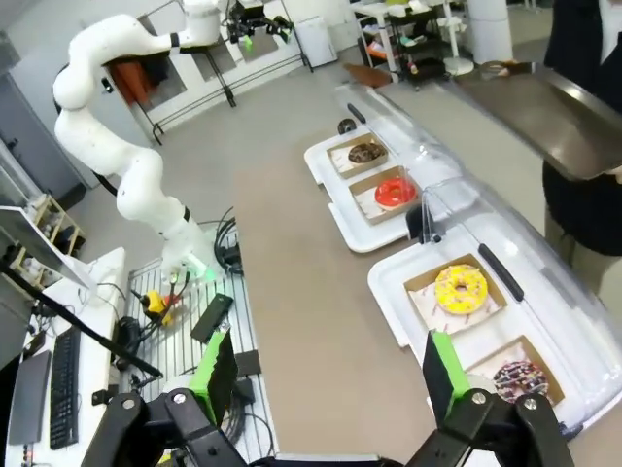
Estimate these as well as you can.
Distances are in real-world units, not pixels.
**Measure the straight-line distance from pixel [569, 377] to pixel [137, 243]. Tell me briefly.**
About 2.65 m, straight-line.

**I'd like to know which is nearer the camera: pixel [387, 80] or pixel [137, 243]. Tell me briefly.**
That would be pixel [137, 243].

**How far apart are pixel [439, 121] and pixel [387, 80] in real space, point to point? Tell me briefly.**
It's about 0.85 m.

**depth from camera for pixel [293, 48]
Tell me briefly.**
The camera is 3.63 m from pixel [293, 48].

**What distance is pixel [569, 377] from the camera at? Tell me briefly.**
It's 0.42 m away.

**How far is pixel [368, 139] from where the picture was taken? Tell me briefly.**
Close to 0.97 m.

**Figure out whether pixel [439, 121] or pixel [182, 161] is nearer the camera. Tell me briefly.**
It looks like pixel [439, 121] is nearer.

